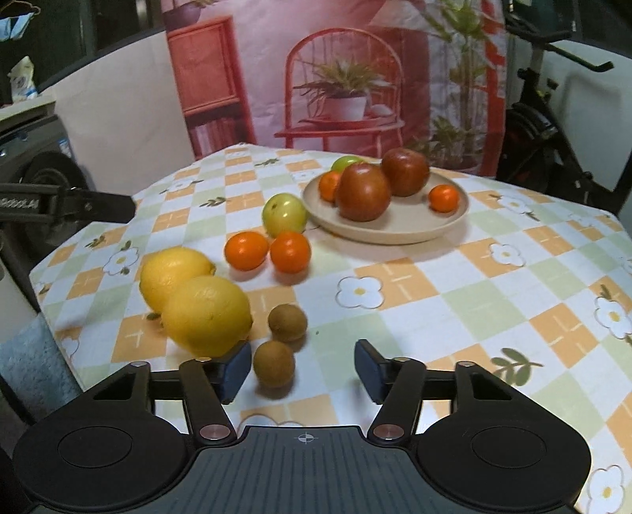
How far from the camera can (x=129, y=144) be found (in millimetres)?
1041

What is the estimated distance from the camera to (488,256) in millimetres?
247

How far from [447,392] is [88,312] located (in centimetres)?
32.6

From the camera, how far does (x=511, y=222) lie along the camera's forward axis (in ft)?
0.953

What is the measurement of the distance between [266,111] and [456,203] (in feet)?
2.450

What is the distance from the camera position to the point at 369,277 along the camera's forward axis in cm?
24.8

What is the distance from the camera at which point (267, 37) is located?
2.193 feet

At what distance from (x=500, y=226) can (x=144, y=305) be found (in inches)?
15.52

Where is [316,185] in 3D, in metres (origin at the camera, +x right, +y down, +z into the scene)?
(0.018, -0.116, 0.366)

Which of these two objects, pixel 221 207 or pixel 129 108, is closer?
pixel 221 207

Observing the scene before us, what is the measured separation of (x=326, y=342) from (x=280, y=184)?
0.300 m

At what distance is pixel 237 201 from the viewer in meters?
0.405

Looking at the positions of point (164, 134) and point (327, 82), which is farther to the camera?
point (164, 134)

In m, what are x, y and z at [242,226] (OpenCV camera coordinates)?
(-0.072, -0.060, 0.344)

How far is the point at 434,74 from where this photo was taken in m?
0.794

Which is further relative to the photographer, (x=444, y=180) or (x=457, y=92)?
(x=457, y=92)

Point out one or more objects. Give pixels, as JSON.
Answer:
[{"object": "green apple", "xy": [345, 161]}, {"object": "beige plate", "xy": [411, 231]}]

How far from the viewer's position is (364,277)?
0.816 feet
